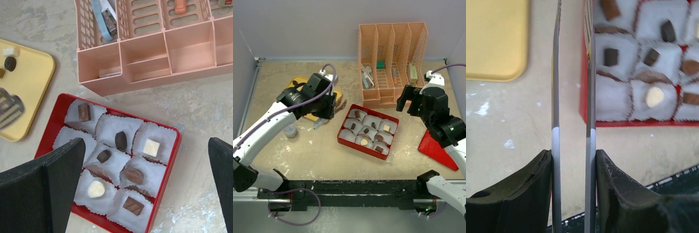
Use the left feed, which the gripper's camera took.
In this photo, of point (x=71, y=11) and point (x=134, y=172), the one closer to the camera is point (x=134, y=172).
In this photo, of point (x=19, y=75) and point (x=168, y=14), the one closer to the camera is point (x=168, y=14).
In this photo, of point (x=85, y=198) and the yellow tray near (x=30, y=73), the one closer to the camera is point (x=85, y=198).
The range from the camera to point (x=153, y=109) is 0.421 metres.
